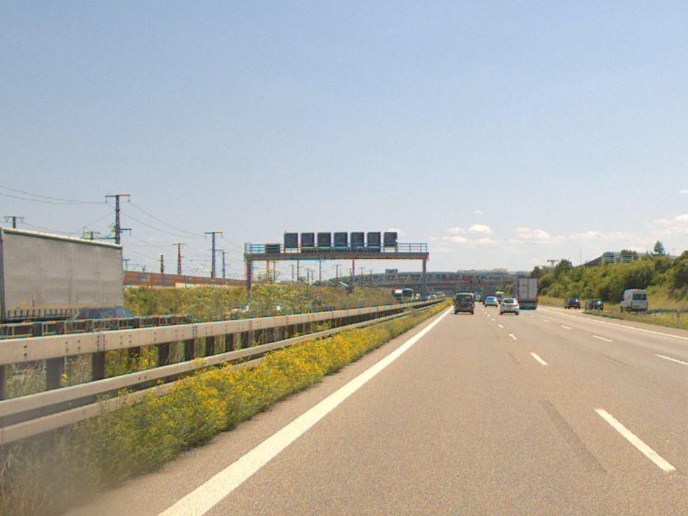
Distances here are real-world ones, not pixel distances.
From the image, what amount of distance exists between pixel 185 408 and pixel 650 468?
180 inches

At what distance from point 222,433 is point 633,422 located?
16.8 ft

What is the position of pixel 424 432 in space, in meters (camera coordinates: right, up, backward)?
(0.92, -1.91, -13.44)

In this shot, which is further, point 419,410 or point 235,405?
point 419,410

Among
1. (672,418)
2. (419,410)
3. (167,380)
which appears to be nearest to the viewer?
(167,380)

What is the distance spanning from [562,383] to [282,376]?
6.08 meters

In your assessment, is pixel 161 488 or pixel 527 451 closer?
pixel 161 488

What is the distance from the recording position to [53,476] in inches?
348

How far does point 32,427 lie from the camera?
9.49 metres

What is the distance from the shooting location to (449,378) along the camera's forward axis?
22.6 meters

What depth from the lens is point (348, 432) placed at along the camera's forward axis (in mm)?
13438

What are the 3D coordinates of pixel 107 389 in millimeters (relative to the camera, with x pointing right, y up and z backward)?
(-2217, -1195, -11527)

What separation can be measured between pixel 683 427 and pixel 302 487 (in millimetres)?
6258

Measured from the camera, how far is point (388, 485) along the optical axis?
9696 millimetres

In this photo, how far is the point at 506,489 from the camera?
9.41m

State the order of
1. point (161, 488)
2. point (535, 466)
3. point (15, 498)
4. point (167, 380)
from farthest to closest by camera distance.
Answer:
point (167, 380), point (535, 466), point (161, 488), point (15, 498)

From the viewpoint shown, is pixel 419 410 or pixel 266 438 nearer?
pixel 266 438

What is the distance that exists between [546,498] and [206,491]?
2665 millimetres

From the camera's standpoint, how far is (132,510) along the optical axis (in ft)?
28.4

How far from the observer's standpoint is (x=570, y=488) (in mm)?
9373

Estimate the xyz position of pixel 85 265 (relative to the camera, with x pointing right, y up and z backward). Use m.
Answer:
(-10.19, -0.30, -48.67)

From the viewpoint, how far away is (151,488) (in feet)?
31.5

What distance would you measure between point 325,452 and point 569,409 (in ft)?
18.3
